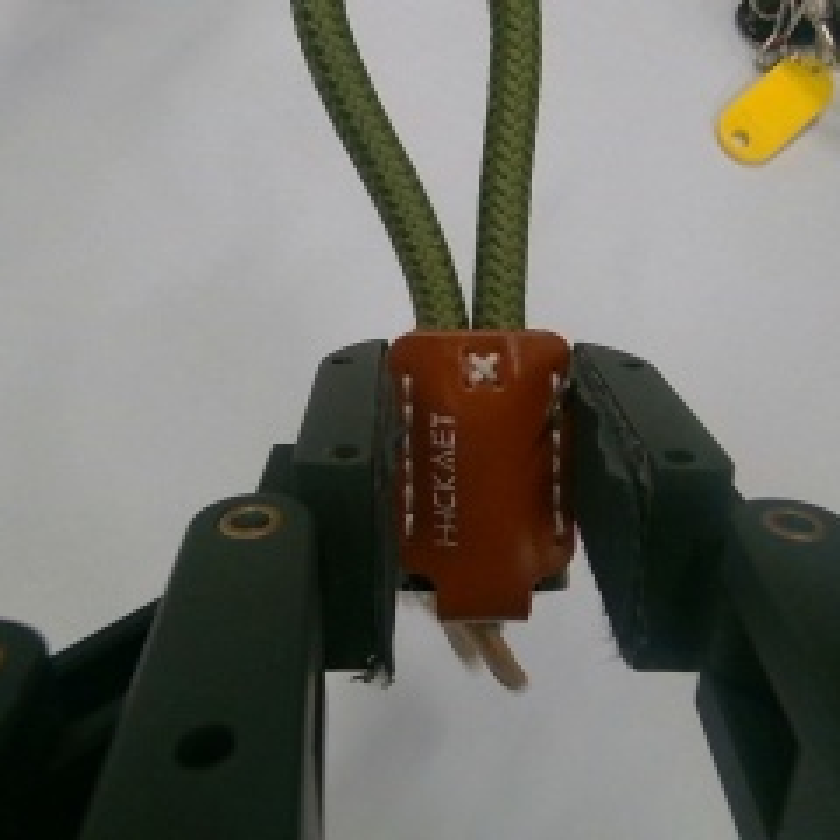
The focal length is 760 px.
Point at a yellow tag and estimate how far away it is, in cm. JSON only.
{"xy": [782, 103], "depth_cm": 25.4}
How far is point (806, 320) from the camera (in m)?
0.24
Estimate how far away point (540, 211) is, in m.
0.23
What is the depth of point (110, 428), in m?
0.20
